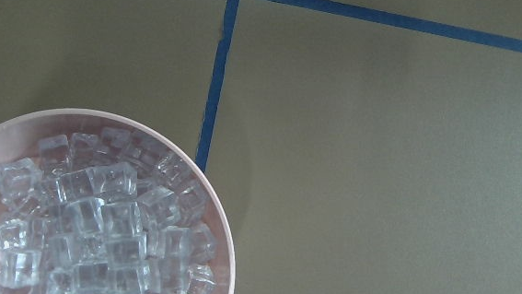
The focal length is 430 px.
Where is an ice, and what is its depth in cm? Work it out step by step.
Location: (53, 148)
Endpoints: (52, 136), (56, 176)
Span in pixels = √((56 − 52)² + (176 − 136)²) = 40 px
True span ≈ 2.9 cm
Depth = focal length × true span ÷ span in pixels = 430 × 2.9 ÷ 40 = 31.2 cm
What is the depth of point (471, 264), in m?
0.369
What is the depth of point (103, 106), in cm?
35.9
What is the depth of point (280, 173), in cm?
36.4
